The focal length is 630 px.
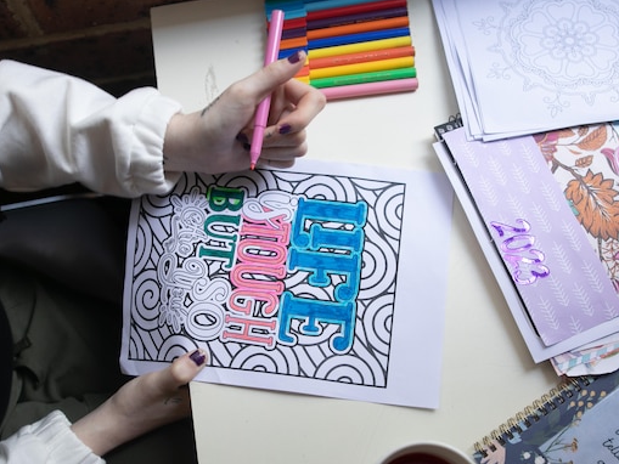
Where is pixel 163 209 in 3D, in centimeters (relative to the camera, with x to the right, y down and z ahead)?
(-16, -2, 70)

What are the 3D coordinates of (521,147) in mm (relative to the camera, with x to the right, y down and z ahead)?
(229, -91, 685)

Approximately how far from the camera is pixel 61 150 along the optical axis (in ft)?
2.18

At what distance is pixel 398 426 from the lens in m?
0.61

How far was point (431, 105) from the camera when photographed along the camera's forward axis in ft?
2.34

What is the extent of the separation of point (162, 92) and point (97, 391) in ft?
1.27

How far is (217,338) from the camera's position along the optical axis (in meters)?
0.64

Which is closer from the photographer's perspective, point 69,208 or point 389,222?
point 389,222

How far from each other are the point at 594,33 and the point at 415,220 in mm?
295

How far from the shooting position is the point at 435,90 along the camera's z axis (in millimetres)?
719

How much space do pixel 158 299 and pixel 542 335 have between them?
1.30 feet

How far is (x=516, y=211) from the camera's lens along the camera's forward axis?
0.66m

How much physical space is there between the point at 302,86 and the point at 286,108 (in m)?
0.04

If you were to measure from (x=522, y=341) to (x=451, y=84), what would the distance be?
30 cm

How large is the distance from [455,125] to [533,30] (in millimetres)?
144

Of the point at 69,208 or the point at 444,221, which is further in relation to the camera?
the point at 69,208

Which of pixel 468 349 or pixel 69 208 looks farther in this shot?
pixel 69 208

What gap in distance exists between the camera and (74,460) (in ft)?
2.00

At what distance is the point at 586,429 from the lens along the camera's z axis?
1.98 feet

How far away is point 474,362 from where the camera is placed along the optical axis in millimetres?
628

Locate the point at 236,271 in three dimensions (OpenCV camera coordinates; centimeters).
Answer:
(-8, 4, 66)
